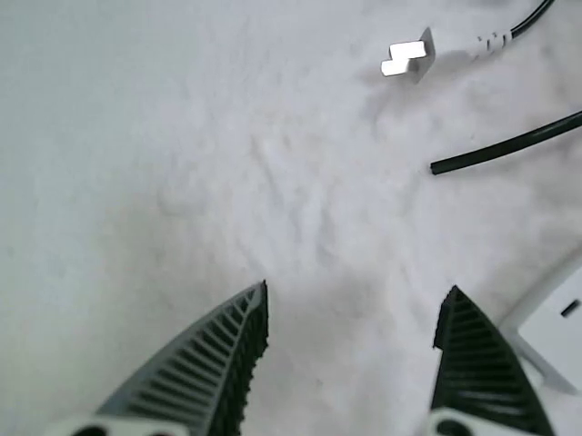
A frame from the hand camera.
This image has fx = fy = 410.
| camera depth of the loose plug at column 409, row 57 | 151 millimetres |
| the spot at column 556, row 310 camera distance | 131 millimetres |
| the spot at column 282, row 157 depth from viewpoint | 171 millimetres |
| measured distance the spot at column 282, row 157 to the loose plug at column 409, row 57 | 60 millimetres |
